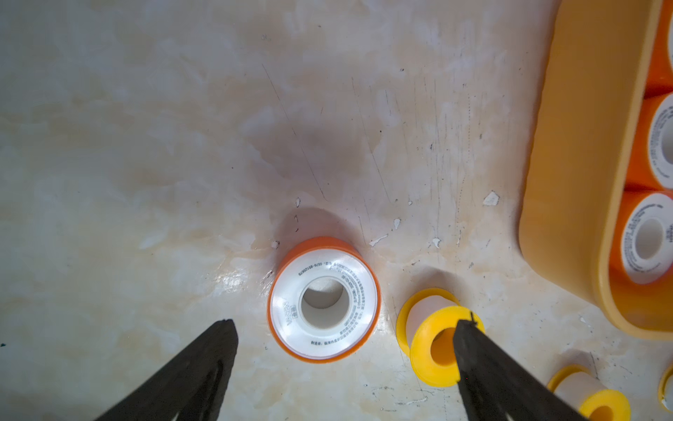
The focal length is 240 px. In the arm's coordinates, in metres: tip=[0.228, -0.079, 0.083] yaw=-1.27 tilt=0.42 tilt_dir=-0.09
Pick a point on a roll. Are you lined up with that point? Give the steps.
Roll: at (323, 306)
Spot straight below the gripper: (325, 284)
Error right in the picture ≈ 0.002 m
Error up in the picture ≈ -0.025 m
Picture right, in the arm's axes = (cos(yaw), sin(yaw)) = (cos(-1.27), sin(-1.27)) = (0.296, -0.955)
Picture up, in the arm's axes = (-sin(yaw), cos(yaw)) = (0.955, 0.296)
Move = error right × picture right + error up × picture up = 0.002 × (0.296, -0.955) + (-0.025) × (0.955, 0.296) = (-0.023, -0.009) m
Goal = tip + move = (0.228, -0.079) + (-0.023, -0.009) = (0.205, -0.088) m
Distance to move = √((-0.023)² + (-0.009)²) = 0.025 m
Lined up (within 0.02 m)? 0.025 ≥ 0.02, so no
